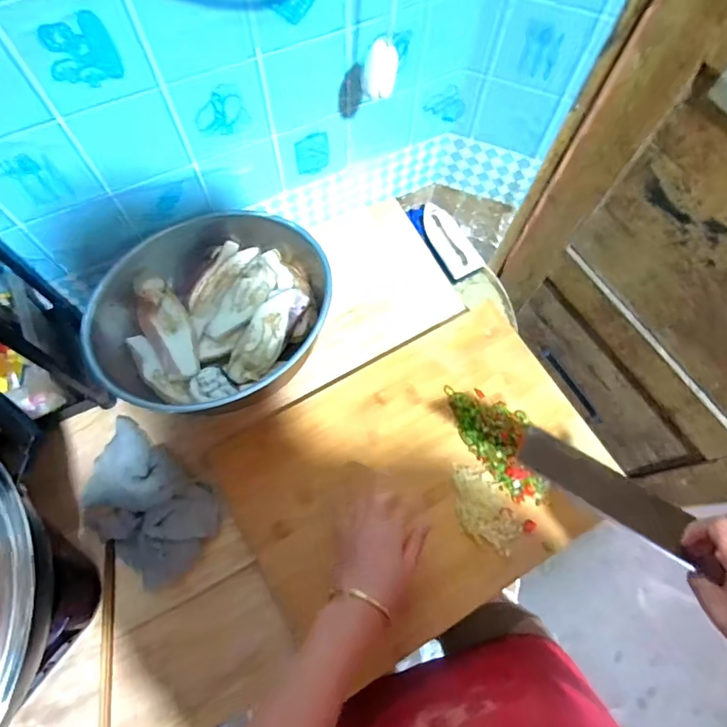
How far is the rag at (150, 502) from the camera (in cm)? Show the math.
Edge pixels: (94, 460), (201, 554)
True size ≈ 17.6 cm
Size in the image = √((201 − 94)² + (554 − 460)²) = 142 px
Focal length ≈ 480 px
Distance = focal length × true size / size in the image = 480 × 17.6 / 142 = 59.5 cm
